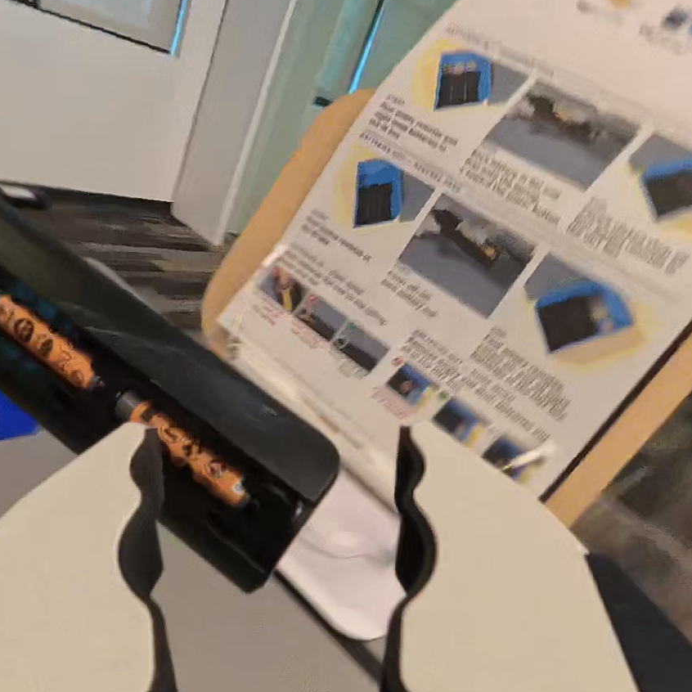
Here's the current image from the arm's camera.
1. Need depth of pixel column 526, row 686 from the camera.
Estimated at 7.0 centimetres.
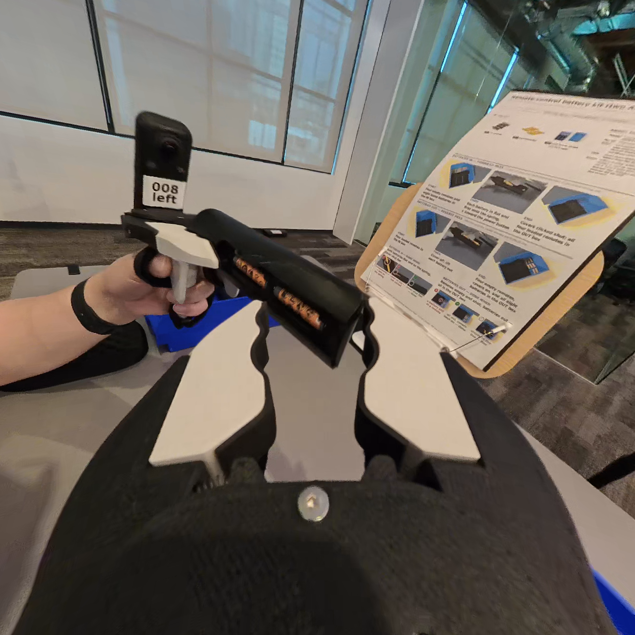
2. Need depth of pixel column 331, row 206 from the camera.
Estimated at 362.0 centimetres.
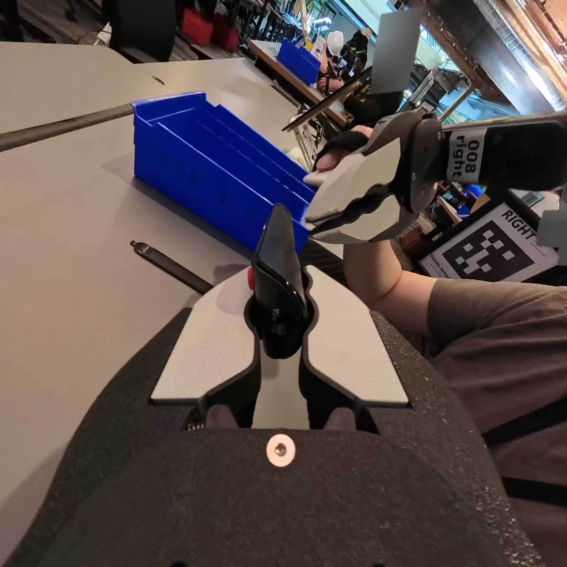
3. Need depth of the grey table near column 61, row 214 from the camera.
Estimated at 27.2 centimetres.
